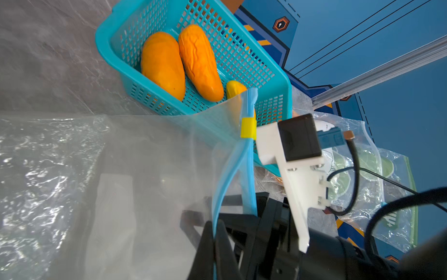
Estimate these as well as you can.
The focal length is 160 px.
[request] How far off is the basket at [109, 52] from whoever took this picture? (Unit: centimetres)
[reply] The depth is 17.0cm.
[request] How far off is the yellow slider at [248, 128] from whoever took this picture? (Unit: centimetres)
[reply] The depth is 11.4cm.
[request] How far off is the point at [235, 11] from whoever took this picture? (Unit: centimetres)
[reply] The depth is 45.2cm.
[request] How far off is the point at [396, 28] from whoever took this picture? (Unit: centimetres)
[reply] The depth is 51.2cm.
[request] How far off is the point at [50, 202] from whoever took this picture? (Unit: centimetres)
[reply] The depth is 18.4cm.
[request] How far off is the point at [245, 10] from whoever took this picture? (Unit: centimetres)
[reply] The depth is 45.1cm.
